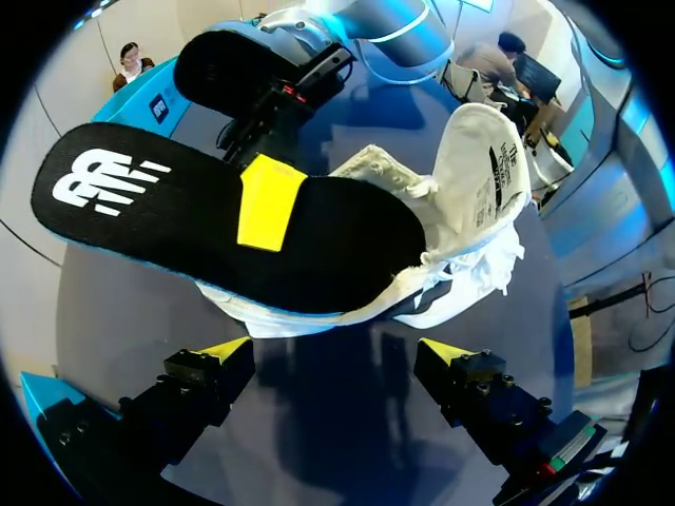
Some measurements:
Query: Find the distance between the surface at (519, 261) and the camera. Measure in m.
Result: 0.223 m.
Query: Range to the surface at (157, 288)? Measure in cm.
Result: 20.1 cm.
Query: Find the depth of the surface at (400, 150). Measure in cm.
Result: 28.5 cm.
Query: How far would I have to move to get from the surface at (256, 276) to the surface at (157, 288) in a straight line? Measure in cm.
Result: 21.0 cm.
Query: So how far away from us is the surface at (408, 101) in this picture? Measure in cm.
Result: 35.0 cm.
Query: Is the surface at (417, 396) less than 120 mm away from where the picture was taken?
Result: No.
